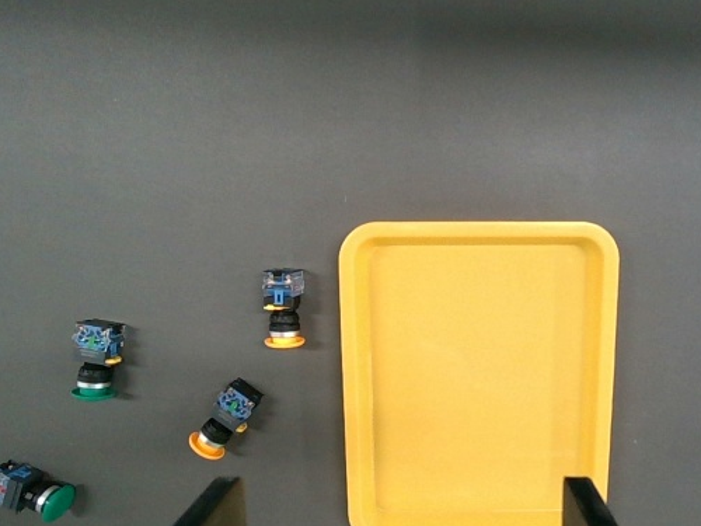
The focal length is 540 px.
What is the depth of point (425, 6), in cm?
50.5
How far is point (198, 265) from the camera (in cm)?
54.7
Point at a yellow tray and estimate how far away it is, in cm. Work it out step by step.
Location: (478, 324)
Opposite edges: (343, 385), (611, 382)
Size in pixels = √((611 - 343)² + (385 - 382)²) = 268 px
Physical size ≈ 26.4 cm
Distance from the camera = focal length × physical size / size in pixels = 540 × 26.4 / 268 = 53.2 cm
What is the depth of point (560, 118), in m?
0.520
